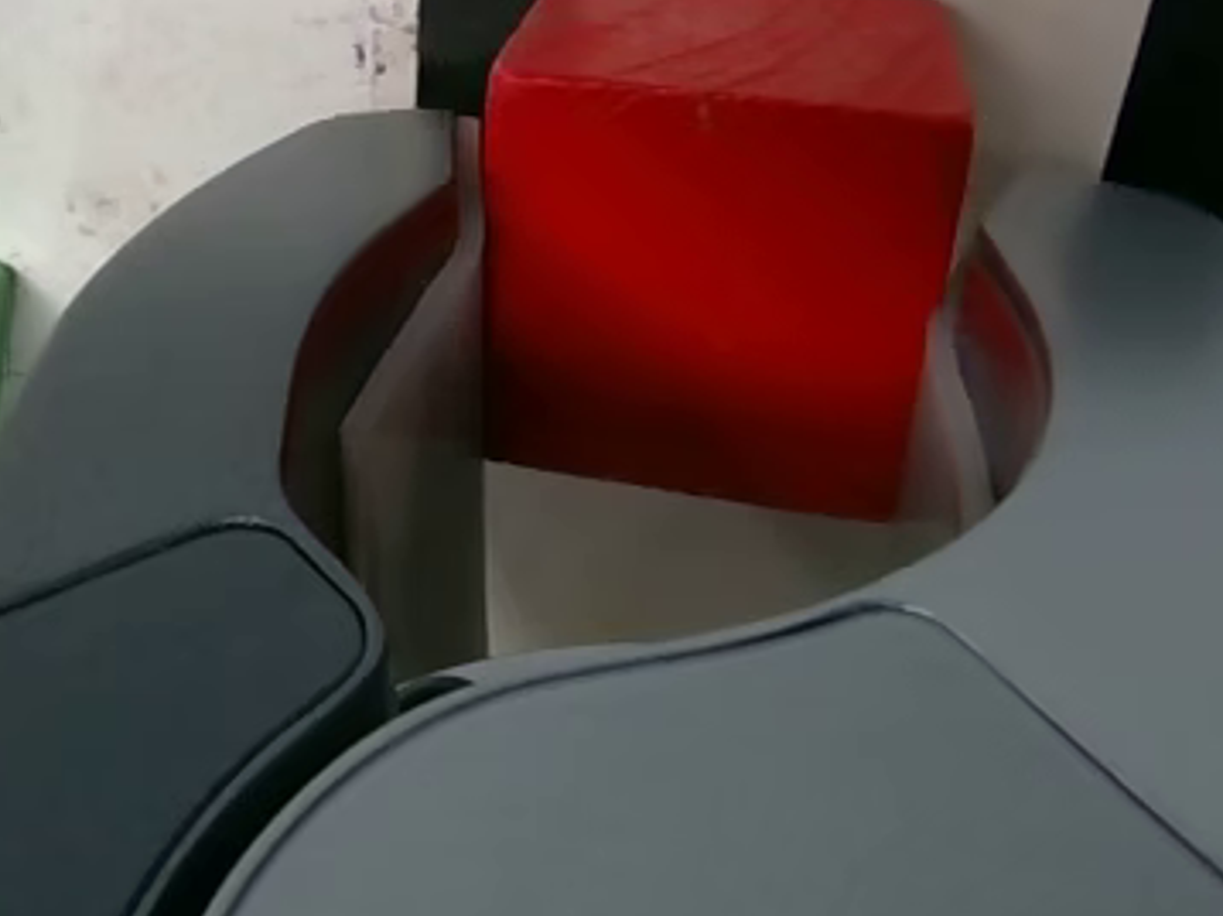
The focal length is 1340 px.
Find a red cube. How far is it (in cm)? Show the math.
Pixel: (722, 158)
Endpoints: (487, 200), (947, 266)
Apparent span = sqrt((947 - 487)**2 + (266 - 200)**2) = 465 px
Actual span ~ 3.7 cm
Depth = focal length * actual span / apparent span = 1340 * 3.7 / 465 = 10.7 cm
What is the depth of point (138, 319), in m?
0.093
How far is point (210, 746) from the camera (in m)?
0.065
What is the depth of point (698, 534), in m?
0.176
